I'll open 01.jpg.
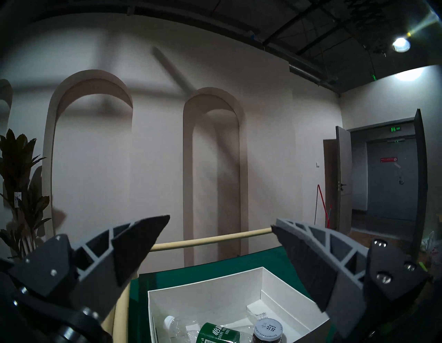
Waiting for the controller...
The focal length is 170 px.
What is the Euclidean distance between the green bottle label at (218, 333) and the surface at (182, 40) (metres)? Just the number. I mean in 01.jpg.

2.5

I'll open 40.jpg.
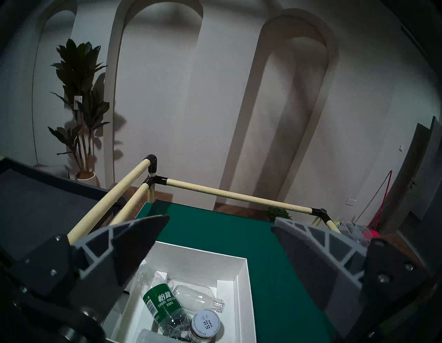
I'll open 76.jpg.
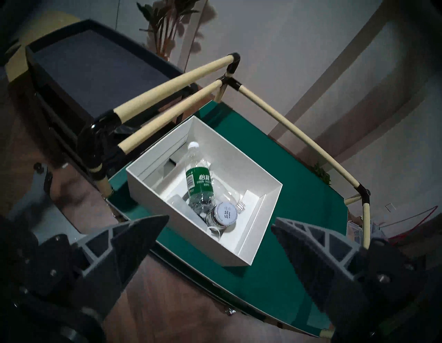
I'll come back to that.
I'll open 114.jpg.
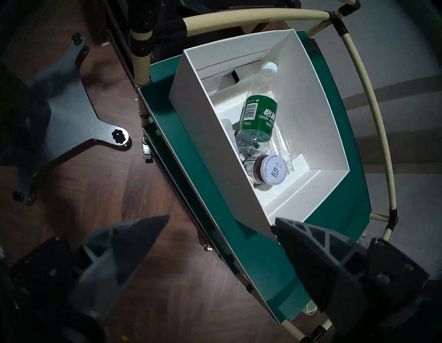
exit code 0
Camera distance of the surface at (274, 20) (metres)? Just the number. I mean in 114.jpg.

0.3

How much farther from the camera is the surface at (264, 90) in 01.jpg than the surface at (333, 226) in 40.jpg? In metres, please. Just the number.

1.7

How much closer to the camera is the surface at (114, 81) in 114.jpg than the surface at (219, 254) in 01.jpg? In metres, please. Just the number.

1.1

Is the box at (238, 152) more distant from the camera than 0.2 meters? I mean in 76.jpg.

Yes.

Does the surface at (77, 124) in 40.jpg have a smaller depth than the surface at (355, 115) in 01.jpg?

Yes.

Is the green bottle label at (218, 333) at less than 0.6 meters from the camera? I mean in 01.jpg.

Yes.

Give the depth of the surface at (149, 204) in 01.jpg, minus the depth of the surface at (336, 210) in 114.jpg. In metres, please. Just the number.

1.1

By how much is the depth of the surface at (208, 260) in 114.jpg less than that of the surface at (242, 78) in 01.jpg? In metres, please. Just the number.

1.0

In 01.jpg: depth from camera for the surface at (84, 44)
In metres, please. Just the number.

1.3

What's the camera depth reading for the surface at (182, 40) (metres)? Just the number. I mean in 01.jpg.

1.8

